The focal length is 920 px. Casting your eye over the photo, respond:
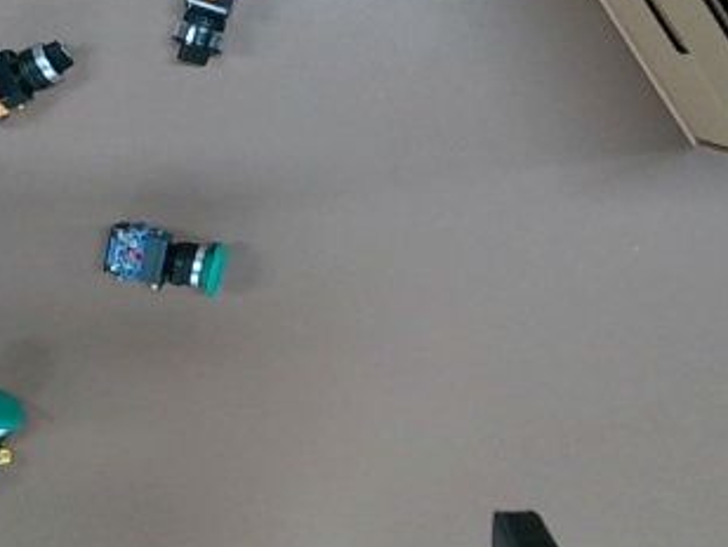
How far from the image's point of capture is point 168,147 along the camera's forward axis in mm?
614

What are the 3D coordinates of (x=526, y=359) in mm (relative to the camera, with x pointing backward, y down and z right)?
(-672, 60, 114)

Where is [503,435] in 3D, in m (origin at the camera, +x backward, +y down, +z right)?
(-0.685, 0.116, 0.099)

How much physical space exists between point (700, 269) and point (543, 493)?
0.198 m

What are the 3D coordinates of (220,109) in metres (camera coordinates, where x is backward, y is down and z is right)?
(-0.611, -0.112, -0.099)

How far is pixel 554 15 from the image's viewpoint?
24.11 inches

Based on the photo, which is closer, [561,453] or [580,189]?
[580,189]

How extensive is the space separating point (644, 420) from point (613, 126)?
217mm

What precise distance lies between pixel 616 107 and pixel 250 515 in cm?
39.2

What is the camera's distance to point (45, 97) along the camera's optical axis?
1.966 ft

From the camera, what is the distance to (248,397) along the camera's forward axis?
664mm

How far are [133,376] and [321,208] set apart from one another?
0.598 ft

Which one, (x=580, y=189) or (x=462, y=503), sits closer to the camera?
(x=580, y=189)

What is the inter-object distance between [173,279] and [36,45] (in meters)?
0.184

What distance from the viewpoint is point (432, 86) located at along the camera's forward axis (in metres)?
0.618

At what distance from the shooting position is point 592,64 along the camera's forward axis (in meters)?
0.623

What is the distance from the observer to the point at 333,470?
2.238 feet

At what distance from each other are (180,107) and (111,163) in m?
0.062

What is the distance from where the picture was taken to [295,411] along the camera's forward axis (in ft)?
2.195

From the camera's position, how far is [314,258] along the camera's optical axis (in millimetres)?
642

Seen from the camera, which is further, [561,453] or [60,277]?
[561,453]
